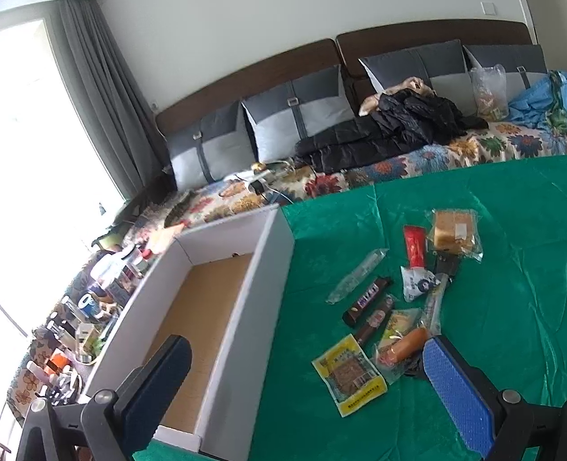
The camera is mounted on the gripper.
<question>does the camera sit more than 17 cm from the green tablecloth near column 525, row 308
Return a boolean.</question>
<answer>True</answer>
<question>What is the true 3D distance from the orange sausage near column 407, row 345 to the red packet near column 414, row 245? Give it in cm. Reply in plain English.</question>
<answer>Approximately 19.2 cm.</answer>
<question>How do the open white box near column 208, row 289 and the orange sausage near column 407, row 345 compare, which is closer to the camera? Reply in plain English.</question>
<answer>It looks like the orange sausage is nearer.</answer>
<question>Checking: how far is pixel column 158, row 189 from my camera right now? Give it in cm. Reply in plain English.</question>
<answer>Around 178.8 cm.</answer>
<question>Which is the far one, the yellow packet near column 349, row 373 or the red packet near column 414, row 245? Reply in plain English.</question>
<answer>The red packet, it's more distant.</answer>
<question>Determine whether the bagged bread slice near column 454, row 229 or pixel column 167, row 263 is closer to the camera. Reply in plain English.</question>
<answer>Going with the bagged bread slice near column 454, row 229.</answer>
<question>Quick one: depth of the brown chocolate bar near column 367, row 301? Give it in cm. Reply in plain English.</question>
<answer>Estimated at 39.3 cm.</answer>
